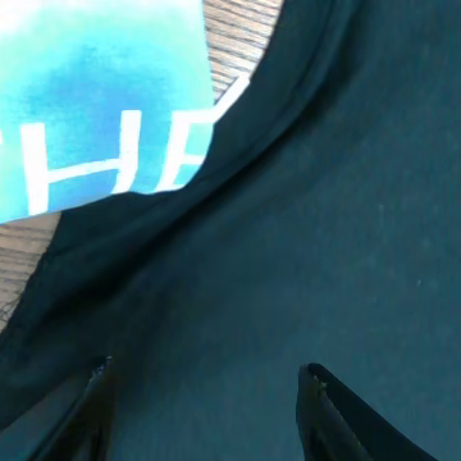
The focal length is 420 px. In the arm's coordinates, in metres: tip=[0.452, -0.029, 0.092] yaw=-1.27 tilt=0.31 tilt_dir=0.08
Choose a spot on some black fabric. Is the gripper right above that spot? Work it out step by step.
Black fabric: at (380, 243)
Going straight down, the gripper lands at: (192, 271)
Offset right in the image ≈ 0.089 m
Offset up in the image ≈ 0.013 m
Image right, in the arm's axes = (cos(yaw), sin(yaw)) = (cos(-1.27), sin(-1.27)) = (0.296, -0.955)
Image up, in the arm's axes = (-sin(yaw), cos(yaw)) = (0.955, 0.296)
Move = offset right × image right + offset up × image up = 0.089 × (0.296, -0.955) + 0.013 × (0.955, 0.296) = (0.039, -0.081) m
Goal = tip + move = (0.452, -0.029) + (0.039, -0.081) = (0.491, -0.110) m
Distance to move = √(0.039² + (-0.081)²) = 0.090 m
Lined up (within 0.02 m)? 0.090 ≥ 0.02, so no
